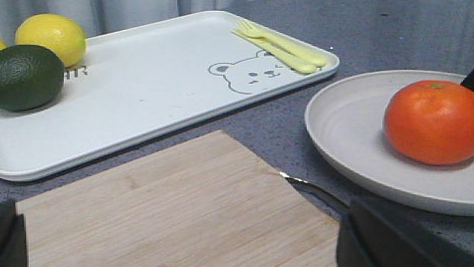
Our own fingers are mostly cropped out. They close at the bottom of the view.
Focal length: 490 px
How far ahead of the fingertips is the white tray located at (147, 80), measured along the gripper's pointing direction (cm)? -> 43.1
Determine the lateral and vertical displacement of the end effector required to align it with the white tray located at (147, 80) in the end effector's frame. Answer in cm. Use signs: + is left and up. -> [3.0, -7.9]
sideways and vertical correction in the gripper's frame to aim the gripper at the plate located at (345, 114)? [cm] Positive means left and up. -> [-15.6, -8.2]
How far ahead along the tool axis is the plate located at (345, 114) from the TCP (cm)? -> 32.6
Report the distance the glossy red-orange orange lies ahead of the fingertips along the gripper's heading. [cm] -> 23.8
